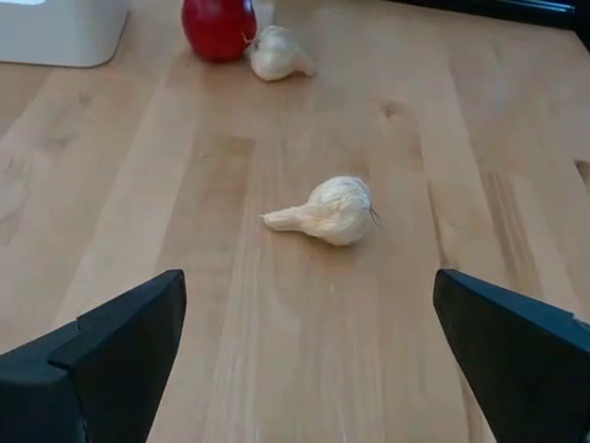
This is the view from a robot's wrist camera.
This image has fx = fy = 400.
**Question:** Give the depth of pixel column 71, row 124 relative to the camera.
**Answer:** 30.6 centimeters

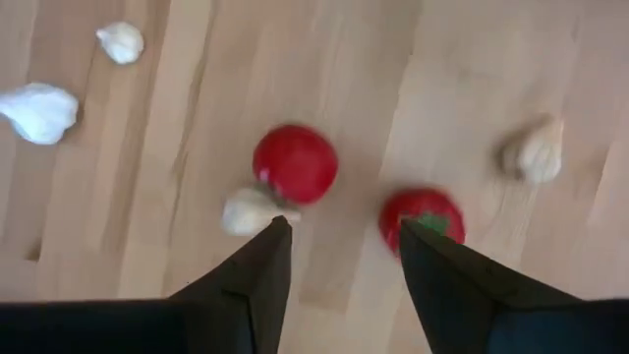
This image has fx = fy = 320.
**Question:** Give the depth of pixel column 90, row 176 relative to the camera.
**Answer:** 32.3 centimeters

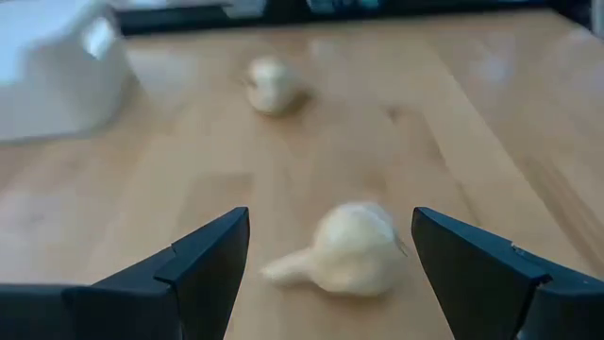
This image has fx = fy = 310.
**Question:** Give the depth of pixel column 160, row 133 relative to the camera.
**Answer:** 27.5 centimeters

